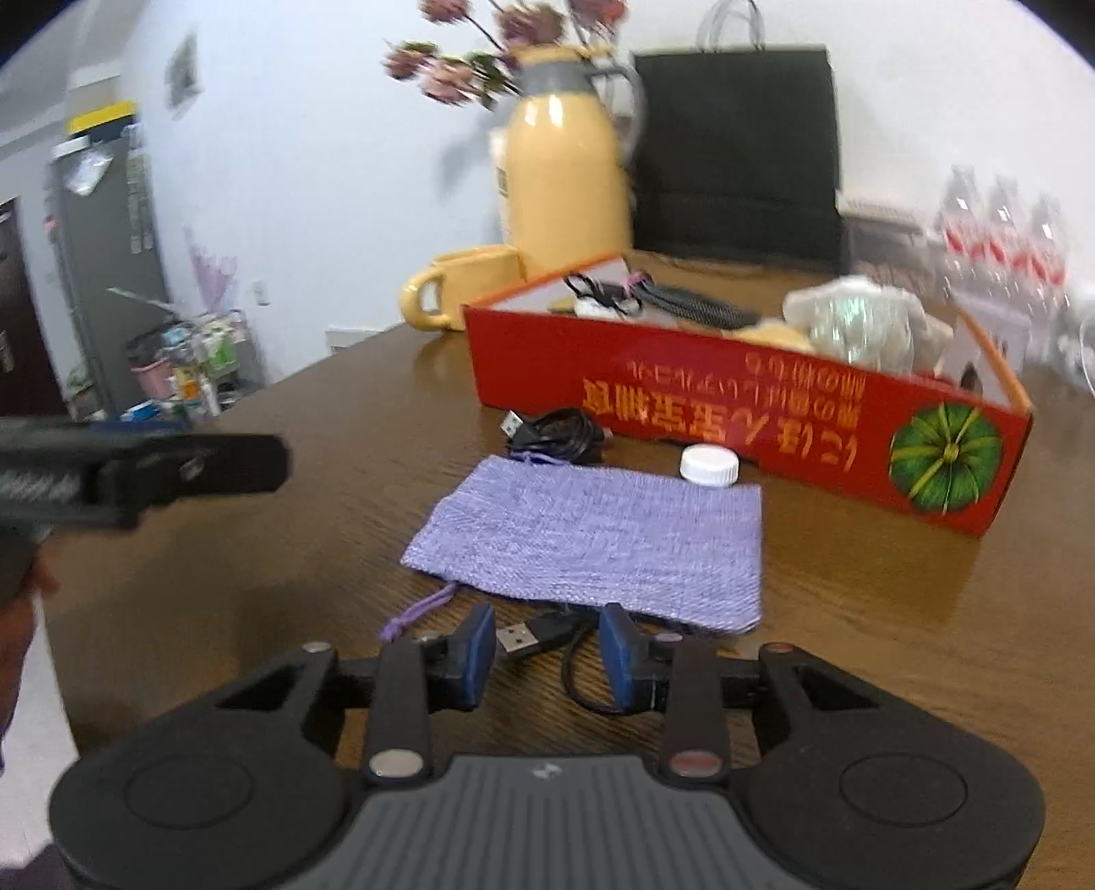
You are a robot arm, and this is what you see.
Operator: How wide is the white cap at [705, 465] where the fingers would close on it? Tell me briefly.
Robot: Best guess: 29mm.
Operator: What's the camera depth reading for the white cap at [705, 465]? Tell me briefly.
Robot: Somewhere near 237mm.
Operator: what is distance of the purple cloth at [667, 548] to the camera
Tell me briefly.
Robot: 198mm from the camera.
